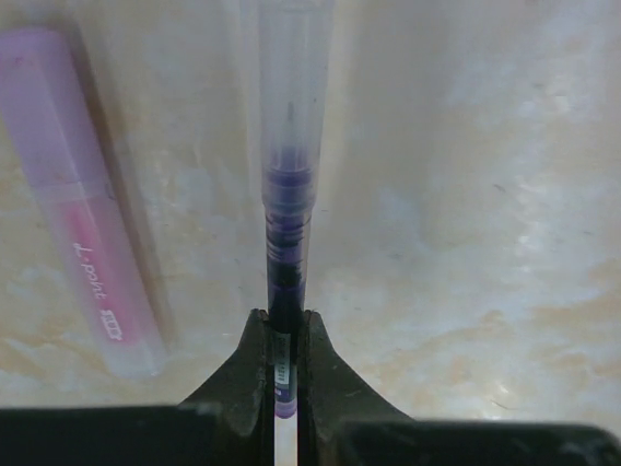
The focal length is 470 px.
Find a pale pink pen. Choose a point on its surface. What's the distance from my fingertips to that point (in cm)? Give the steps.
Where the fingertips would meet: pixel (289, 324), depth ≈ 14.9 cm
Pale pink pen: pixel (25, 59), depth ≈ 12.2 cm
Ahead = object depth - fingertip depth = 12.2 - 14.9 = -2.7 cm
Right of the fingertips ≈ -6.9 cm
Down from the fingertips ≈ -7.2 cm
Distance = √(ahead² + right² + down²) = √((-2.7)² + (-6.9)² + (-7.2)²) = 10.3 cm
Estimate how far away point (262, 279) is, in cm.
16.5
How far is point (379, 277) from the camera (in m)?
0.161
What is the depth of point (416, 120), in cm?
13.6
